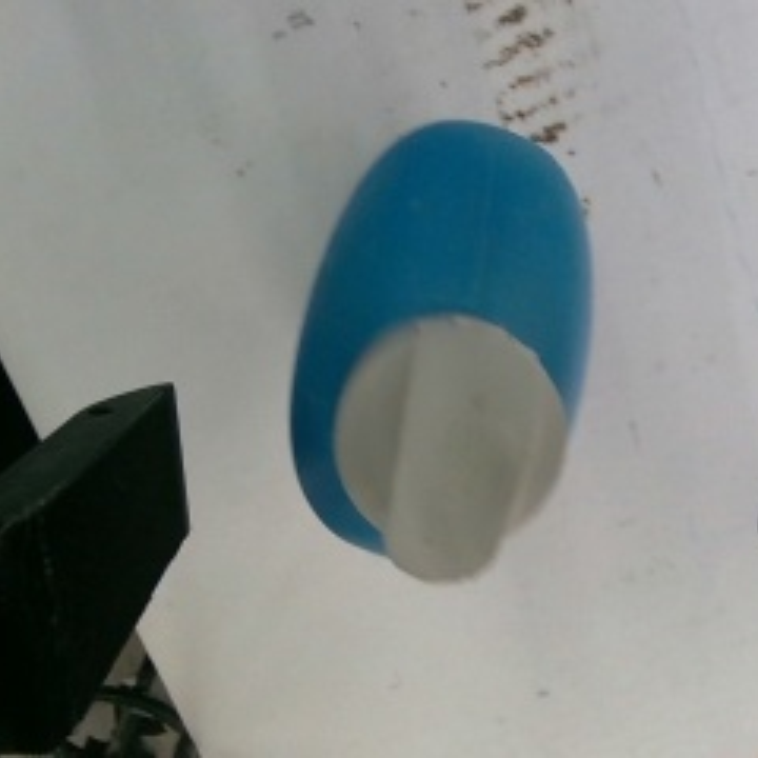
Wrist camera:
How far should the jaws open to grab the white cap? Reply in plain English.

Just about 3.2 centimetres.

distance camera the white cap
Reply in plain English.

Depth: 9.0 centimetres.

